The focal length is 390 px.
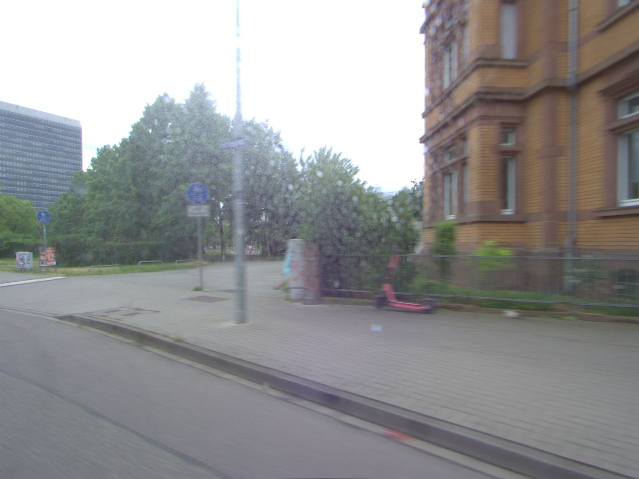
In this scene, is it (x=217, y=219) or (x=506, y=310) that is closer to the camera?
(x=506, y=310)

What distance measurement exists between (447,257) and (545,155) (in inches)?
156

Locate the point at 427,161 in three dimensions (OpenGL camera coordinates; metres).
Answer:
(3.72, 2.58, -13.53)

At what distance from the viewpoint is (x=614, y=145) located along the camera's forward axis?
794cm

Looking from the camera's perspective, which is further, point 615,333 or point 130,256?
point 130,256

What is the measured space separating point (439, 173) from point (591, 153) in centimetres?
447

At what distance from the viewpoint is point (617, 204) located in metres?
7.88

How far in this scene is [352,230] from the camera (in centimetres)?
823

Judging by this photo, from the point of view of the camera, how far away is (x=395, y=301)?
7.34 m

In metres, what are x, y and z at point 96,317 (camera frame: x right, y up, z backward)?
(-4.43, -1.50, -7.82)

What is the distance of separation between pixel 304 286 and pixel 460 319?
362 cm

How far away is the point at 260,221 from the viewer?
41.9 meters

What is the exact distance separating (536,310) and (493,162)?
4.26 meters

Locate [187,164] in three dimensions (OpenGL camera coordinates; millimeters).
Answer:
(-8624, 4714, -25822)

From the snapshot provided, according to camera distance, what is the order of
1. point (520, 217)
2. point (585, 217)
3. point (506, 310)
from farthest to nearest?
point (520, 217) > point (585, 217) > point (506, 310)

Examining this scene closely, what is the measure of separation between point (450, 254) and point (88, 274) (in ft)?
54.6

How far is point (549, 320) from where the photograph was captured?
643cm

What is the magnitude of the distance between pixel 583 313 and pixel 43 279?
1781cm

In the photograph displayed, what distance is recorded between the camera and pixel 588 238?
8.52 m

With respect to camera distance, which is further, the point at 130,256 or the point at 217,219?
the point at 217,219

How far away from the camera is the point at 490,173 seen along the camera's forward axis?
970 cm

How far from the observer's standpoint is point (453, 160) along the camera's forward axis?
39.2 ft

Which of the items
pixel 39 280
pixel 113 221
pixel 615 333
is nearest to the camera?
pixel 615 333
